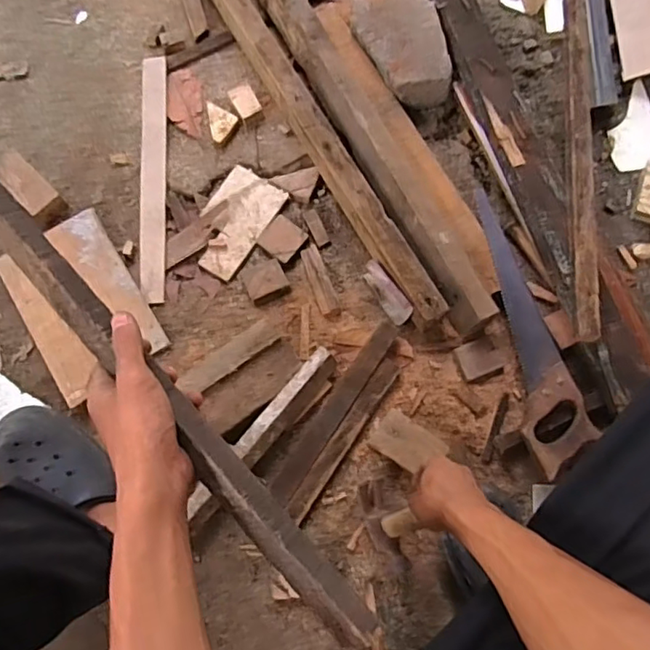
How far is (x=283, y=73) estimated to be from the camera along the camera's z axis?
3.068ft

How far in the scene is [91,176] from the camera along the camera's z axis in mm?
966

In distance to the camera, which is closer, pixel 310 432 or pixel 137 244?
pixel 310 432

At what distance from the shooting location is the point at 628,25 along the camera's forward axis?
98.0cm

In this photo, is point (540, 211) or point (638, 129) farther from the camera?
point (638, 129)

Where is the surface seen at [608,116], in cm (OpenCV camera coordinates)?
(45.3, -32.9, 94.2)

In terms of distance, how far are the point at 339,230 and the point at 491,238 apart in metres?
0.239

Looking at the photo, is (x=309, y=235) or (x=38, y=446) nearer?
(x=38, y=446)

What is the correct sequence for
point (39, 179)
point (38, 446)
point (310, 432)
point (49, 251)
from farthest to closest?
point (39, 179)
point (310, 432)
point (38, 446)
point (49, 251)

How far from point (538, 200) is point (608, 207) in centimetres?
15.9

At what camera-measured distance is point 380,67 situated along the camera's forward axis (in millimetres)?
947

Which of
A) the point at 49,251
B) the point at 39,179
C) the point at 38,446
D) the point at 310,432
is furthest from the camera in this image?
the point at 39,179

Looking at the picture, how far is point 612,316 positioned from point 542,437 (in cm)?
19.1

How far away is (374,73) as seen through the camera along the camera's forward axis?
3.117ft

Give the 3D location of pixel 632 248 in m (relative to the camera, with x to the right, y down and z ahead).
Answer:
(0.473, -0.114, 0.887)

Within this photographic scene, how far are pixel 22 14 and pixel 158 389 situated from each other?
98.3 cm

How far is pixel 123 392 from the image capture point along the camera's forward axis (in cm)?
39.6

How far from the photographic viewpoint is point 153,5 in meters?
1.055

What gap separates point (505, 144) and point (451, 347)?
1.037 feet

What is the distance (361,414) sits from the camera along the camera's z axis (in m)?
0.806

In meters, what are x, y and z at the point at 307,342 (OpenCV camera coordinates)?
(-0.027, 0.030, 0.866)

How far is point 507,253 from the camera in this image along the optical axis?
0.856m

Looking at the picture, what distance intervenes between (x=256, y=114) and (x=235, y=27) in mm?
159
